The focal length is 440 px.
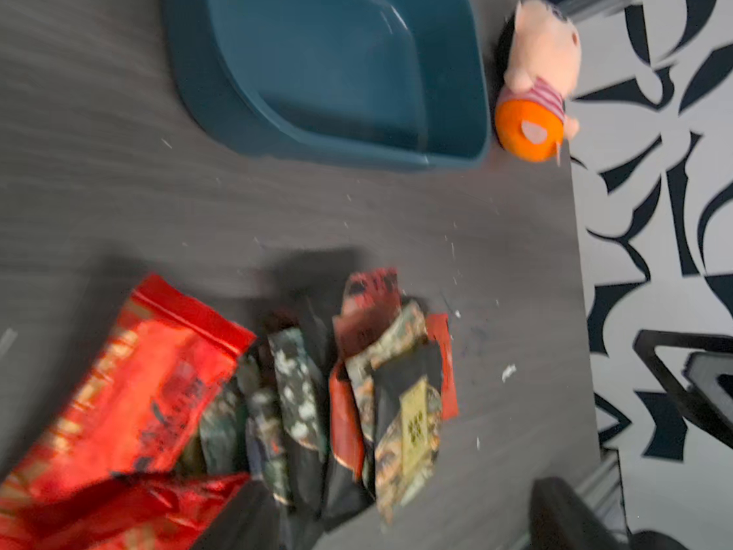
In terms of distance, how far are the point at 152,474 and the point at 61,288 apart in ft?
0.274

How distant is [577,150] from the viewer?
778mm

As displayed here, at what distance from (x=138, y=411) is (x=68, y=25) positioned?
16.4 centimetres

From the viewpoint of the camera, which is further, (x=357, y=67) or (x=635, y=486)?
(x=635, y=486)

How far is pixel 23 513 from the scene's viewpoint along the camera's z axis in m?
0.172

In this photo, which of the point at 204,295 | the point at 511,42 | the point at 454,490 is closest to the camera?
the point at 204,295

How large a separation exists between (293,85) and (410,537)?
31.3 centimetres

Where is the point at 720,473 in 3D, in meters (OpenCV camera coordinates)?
(0.522, 0.273, 0.622)

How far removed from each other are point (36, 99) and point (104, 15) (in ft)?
0.177

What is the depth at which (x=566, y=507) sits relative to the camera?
82mm

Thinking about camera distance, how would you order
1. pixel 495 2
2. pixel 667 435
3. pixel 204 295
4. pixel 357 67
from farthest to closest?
pixel 667 435 → pixel 495 2 → pixel 357 67 → pixel 204 295

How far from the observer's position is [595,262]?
751mm

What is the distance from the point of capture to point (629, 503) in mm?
702

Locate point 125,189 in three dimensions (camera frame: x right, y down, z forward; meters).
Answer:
(-0.113, -0.038, 0.215)

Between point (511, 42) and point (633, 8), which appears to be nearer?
point (511, 42)

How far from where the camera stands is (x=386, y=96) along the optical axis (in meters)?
0.361

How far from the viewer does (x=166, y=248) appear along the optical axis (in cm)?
22.5

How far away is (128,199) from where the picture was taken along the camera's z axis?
0.215 m

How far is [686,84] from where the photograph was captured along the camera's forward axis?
666mm

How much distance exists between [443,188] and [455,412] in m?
0.191

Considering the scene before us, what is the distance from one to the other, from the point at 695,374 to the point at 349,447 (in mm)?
194

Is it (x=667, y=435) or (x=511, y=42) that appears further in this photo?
(x=667, y=435)

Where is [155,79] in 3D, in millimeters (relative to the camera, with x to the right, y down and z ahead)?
(-107, -95, 230)
